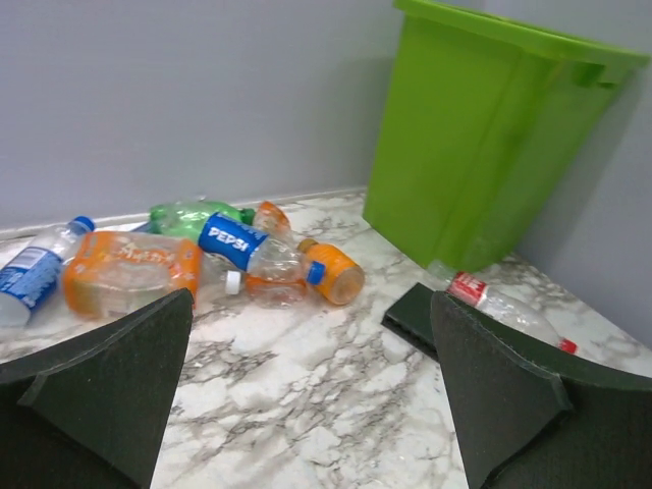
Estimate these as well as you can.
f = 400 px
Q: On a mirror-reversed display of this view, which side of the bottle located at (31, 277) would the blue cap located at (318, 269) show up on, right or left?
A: left
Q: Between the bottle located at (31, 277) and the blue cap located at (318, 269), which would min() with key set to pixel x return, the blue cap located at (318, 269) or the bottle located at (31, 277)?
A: the bottle
